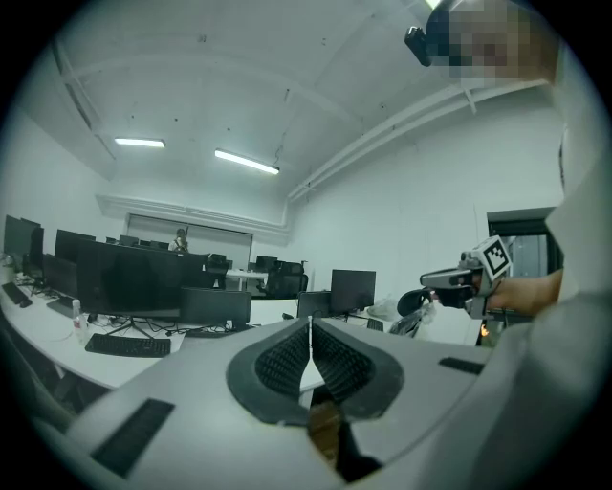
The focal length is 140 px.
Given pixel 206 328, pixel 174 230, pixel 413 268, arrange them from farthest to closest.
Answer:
pixel 174 230, pixel 413 268, pixel 206 328

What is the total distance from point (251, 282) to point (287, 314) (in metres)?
3.119

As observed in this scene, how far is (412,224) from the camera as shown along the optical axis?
1.367 m

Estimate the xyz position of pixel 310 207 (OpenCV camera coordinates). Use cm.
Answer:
(4.3, -90.6, 336.3)

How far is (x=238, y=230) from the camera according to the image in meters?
3.773

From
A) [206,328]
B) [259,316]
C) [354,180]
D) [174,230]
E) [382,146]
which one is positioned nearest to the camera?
[206,328]

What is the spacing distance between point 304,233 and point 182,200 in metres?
3.257

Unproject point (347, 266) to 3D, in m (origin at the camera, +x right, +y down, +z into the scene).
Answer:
(0.590, 0.323, 2.119)

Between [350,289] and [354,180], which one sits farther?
[354,180]

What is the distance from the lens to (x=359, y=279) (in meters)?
1.279

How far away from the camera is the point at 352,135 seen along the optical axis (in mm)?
2111

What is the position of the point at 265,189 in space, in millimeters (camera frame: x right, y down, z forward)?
(-1251, -1603, 3936)

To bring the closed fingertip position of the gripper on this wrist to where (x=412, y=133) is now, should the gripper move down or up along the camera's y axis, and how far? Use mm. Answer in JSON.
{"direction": "up", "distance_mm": 1523}

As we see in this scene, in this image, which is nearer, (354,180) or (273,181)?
(354,180)

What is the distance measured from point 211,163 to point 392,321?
15.026 feet

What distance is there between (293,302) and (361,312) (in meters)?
0.790

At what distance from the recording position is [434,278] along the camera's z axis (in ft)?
0.772

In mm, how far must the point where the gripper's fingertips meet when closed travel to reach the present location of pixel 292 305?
1558

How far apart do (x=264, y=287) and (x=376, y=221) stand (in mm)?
2799

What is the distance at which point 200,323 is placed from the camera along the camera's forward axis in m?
0.740

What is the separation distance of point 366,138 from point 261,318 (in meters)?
2.330

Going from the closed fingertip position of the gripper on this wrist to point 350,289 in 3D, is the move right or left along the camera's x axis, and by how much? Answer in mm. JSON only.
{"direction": "right", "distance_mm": 361}

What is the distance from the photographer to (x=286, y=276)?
1898 mm

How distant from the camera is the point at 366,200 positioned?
197.9 centimetres

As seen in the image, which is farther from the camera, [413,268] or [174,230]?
[174,230]

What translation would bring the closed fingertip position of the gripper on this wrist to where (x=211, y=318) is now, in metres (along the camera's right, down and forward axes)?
(-0.639, 0.424, 0.669)

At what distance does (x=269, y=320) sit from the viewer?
1.079 metres
